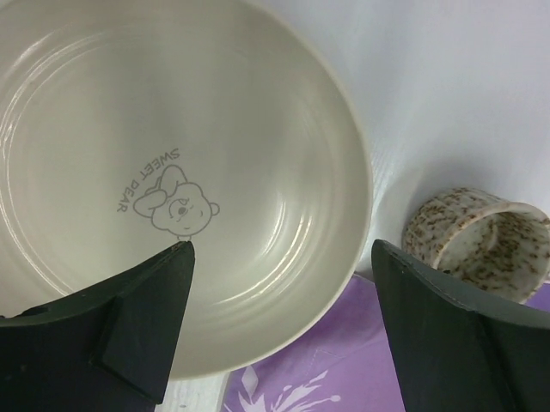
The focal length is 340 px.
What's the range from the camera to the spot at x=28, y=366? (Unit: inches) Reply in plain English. The spot at x=28, y=366 is at a depth of 2.2 in.
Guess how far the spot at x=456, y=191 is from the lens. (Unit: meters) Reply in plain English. The z-distance from the camera to the spot at x=456, y=191 is 0.195 m.
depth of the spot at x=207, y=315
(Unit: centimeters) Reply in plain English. The camera sees the spot at x=207, y=315 at a depth of 20.7 cm.
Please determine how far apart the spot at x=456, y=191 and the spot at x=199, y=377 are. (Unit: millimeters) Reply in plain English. In the real scene, the spot at x=456, y=191 and the spot at x=199, y=377 are separated by 183 mm, point to point.
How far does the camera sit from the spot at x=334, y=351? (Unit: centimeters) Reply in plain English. The spot at x=334, y=351 sits 23.1 cm from the camera.
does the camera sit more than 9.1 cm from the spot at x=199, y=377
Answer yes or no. yes
